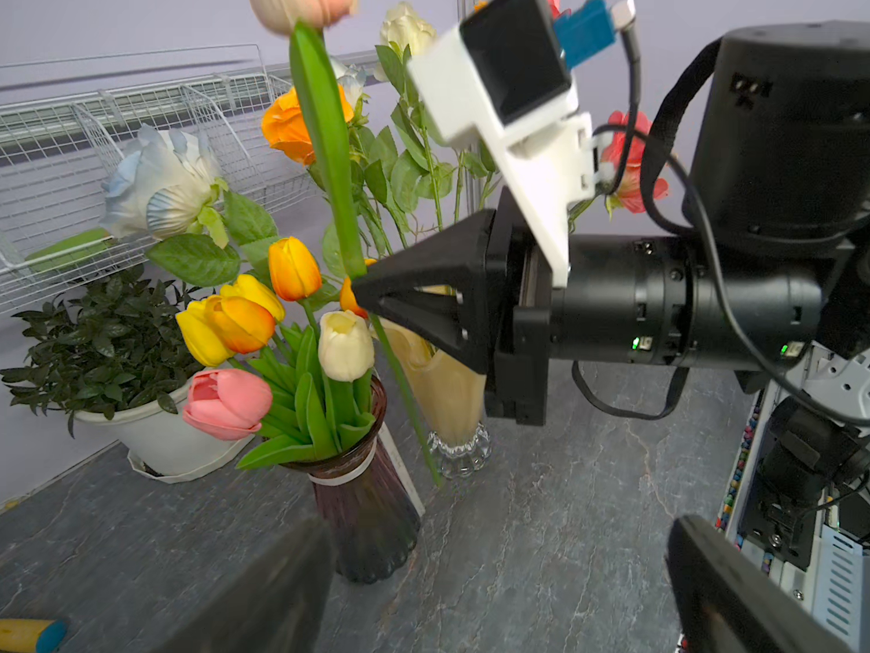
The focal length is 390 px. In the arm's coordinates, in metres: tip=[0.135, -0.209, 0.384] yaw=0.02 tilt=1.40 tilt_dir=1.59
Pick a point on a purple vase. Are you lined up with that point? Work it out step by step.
Purple vase: at (367, 513)
Spot straight below the gripper: below the picture
Offset right in the picture ~ -0.118 m
Offset up in the picture ~ 0.143 m
Picture right, in the arm's axes = (cos(yaw), sin(yaw)) = (cos(0.02), sin(0.02)) = (1.000, 0.020)
Picture up, in the arm's axes = (-sin(yaw), cos(yaw)) = (-0.020, 1.000)
Move = offset right * picture right + offset up * picture up = -0.118 * (1.000, 0.020) + 0.143 * (-0.020, 1.000) = (-0.121, 0.141) m
New position = tip + move = (0.135, -0.209) + (-0.121, 0.141) = (0.014, -0.068) m
Length of the move = sqrt((-0.121)**2 + 0.141**2) = 0.186 m
Lined up (within 0.02 m)? 0.186 >= 0.02, so no
